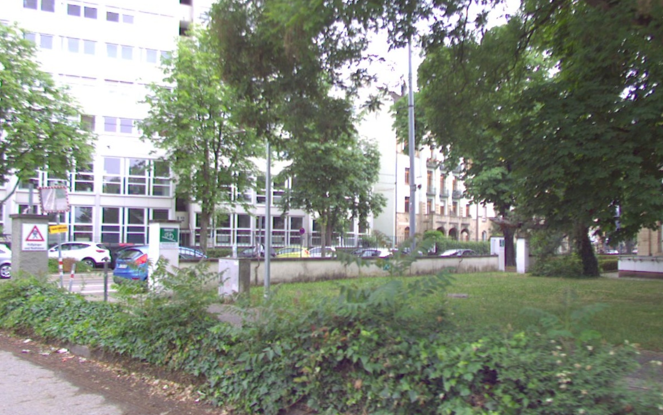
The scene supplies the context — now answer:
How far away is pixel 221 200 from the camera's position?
42.7 m

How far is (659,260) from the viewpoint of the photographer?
2182 centimetres

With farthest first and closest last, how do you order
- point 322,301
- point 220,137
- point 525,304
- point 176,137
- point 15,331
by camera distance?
point 220,137 > point 176,137 > point 322,301 > point 525,304 > point 15,331

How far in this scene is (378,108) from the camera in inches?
413

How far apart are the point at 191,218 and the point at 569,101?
134 ft

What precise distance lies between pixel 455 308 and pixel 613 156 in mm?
4190

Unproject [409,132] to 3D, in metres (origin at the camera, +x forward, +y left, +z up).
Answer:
(22.54, -3.17, 2.95)

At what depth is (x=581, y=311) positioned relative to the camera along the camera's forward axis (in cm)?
930

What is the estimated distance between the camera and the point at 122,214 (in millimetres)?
43069

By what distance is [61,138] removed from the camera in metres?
28.1

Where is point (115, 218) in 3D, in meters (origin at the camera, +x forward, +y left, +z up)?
(46.96, 18.02, -0.88)

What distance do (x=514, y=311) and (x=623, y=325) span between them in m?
1.97

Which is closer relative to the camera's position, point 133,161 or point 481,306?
point 481,306

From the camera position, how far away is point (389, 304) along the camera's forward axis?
11.0m

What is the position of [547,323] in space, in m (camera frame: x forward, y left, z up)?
(7.85, -3.12, -1.63)

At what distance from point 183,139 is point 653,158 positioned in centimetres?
2928

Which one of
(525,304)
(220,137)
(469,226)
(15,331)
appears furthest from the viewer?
(469,226)

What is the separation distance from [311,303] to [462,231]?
66.2 metres

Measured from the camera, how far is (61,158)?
33424 mm

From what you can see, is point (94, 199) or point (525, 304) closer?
point (525, 304)

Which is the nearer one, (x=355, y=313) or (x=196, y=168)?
(x=355, y=313)

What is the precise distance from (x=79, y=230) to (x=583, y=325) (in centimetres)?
4094

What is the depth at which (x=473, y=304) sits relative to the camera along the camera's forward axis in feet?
34.9
